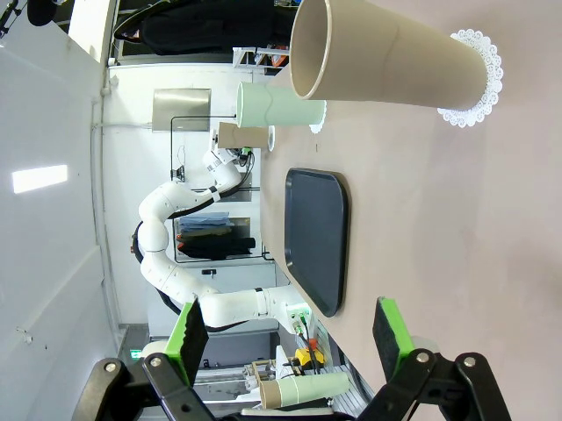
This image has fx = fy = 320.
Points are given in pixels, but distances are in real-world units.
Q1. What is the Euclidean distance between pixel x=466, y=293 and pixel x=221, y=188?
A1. Close to 3.5 feet.

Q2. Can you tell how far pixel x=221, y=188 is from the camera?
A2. That's 4.0 feet.

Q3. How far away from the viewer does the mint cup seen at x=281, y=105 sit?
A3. 1.8 feet from the camera.

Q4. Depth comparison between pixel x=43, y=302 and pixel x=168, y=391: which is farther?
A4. Pixel x=43, y=302 is deeper.

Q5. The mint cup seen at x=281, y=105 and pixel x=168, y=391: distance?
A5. About 1.8 feet apart.

